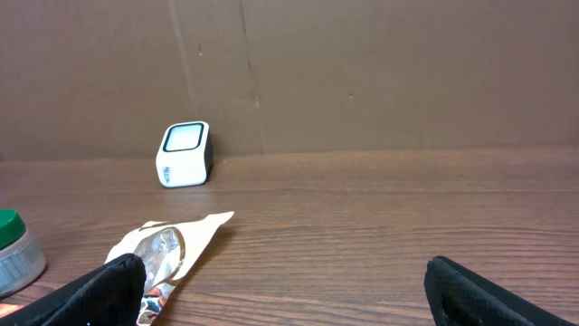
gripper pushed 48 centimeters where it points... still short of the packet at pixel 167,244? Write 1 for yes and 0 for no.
0

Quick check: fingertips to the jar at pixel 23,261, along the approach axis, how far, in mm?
Around 188 millimeters forward.

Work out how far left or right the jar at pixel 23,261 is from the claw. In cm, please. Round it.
That's 31 centimeters to the left.

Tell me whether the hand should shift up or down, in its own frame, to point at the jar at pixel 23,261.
To aim directly at the jar at pixel 23,261, the end effector must shift, in its own frame, down.

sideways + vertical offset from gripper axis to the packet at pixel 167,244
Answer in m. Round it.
You'd move 0.14 meters to the left and 0.15 meters down.

